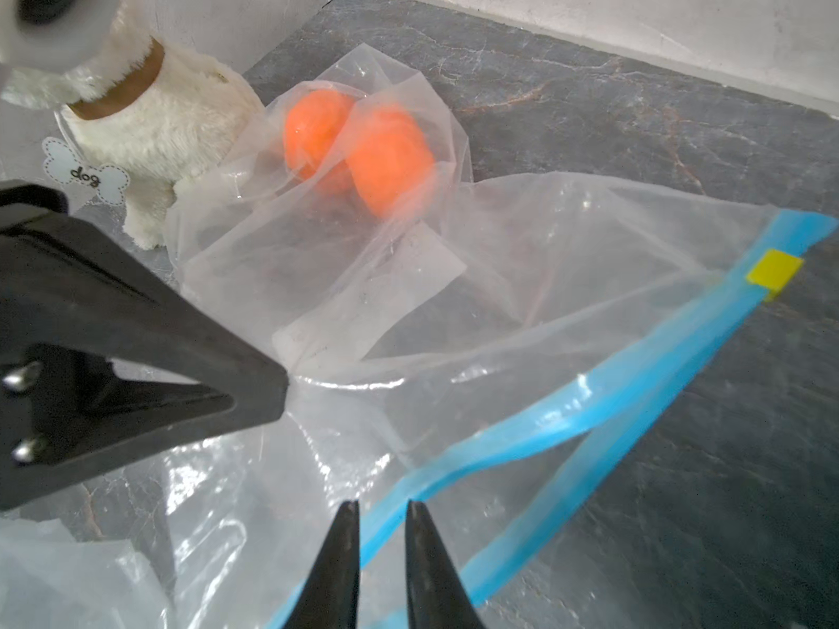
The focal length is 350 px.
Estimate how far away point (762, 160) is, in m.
0.226
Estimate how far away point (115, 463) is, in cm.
10.2
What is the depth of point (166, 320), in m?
0.094
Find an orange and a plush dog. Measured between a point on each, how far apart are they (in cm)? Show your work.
Orange: at (388, 160), depth ≈ 25.6 cm
Plush dog: at (157, 108), depth ≈ 25.0 cm
Gap in the image plane ≈ 16.7 cm
Depth gap = 25.6 − 25.0 = 0.6 cm
Total distance = √(gap in the image plane² + depth gap²) = √(16.7² + 0.6²) = 16.7 cm
